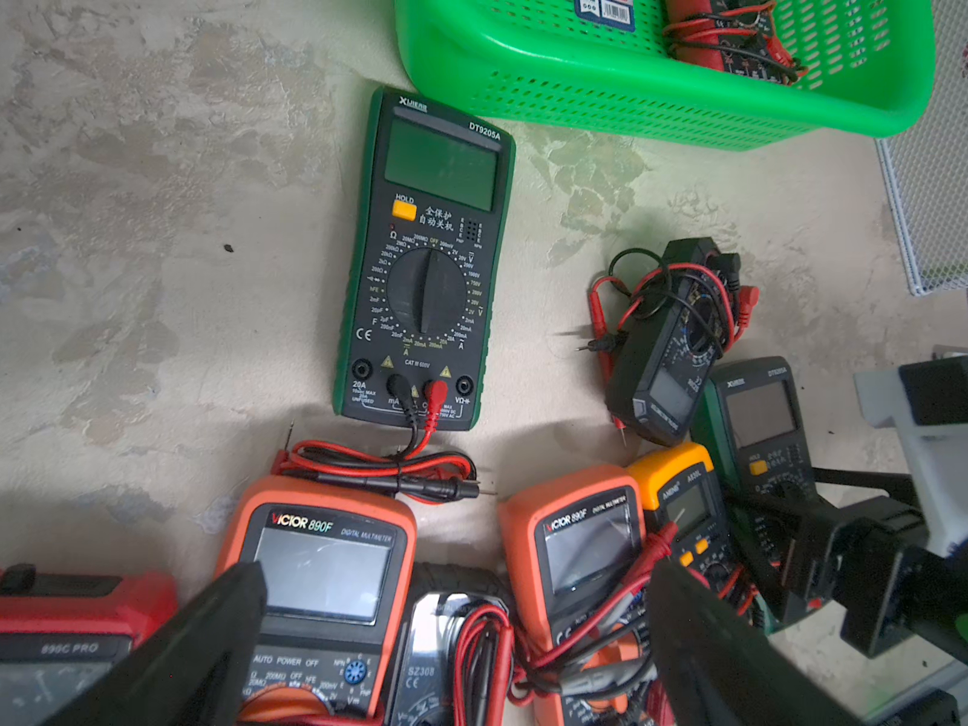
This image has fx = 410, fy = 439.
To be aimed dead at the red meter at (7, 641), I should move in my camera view down.
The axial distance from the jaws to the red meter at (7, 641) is 16 mm.
